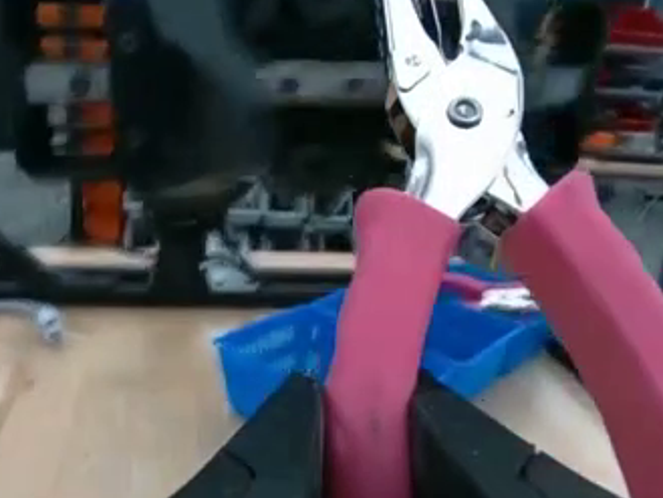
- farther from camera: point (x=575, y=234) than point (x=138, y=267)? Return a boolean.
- false
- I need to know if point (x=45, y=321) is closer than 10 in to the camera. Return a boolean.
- false
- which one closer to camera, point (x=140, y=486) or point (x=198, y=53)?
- Point (x=198, y=53), by the look of it.
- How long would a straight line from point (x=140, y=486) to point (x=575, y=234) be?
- They're about 14.7 in apart.
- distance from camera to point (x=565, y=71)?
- Looks like 8.6 in.
